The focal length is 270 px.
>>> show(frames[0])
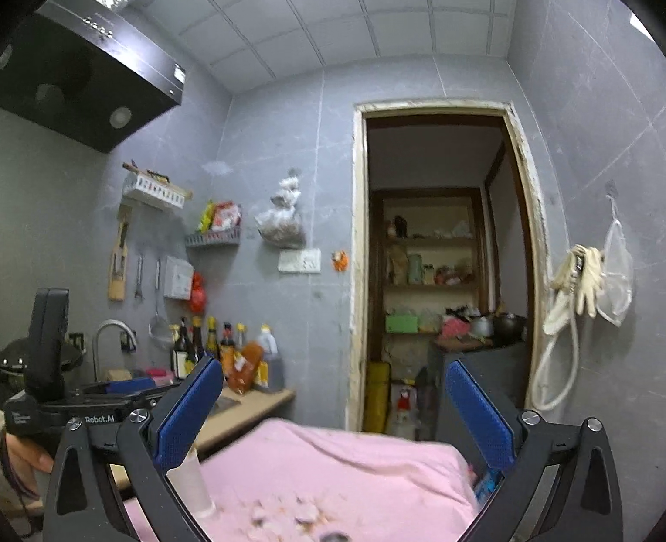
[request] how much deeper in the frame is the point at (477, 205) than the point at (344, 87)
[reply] ~34.3 inches
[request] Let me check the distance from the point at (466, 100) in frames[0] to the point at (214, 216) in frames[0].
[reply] ~49.6 inches
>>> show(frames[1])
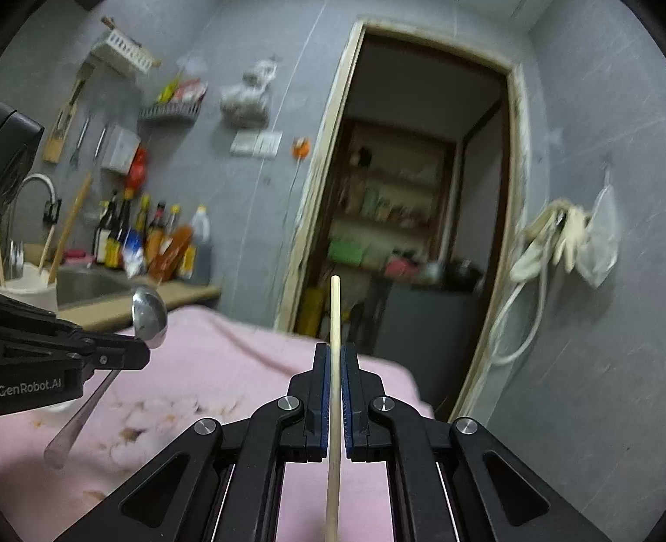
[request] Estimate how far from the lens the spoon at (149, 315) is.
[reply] ~5.6 inches
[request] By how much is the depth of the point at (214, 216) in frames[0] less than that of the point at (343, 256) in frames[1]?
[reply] 34.2 inches
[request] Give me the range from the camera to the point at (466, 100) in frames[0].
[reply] ~36.0 inches
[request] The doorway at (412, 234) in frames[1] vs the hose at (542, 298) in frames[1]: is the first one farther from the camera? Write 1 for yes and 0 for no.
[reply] 1
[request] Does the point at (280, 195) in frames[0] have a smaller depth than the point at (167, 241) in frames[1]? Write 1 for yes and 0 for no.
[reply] 0
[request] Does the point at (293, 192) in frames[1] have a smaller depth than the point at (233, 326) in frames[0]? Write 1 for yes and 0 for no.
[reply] 1
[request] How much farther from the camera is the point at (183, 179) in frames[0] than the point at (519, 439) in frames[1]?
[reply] 19.4 inches
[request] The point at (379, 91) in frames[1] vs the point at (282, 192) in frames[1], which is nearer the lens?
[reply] The point at (282, 192) in frames[1]
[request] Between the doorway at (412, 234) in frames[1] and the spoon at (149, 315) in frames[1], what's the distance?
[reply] ~83.9 inches
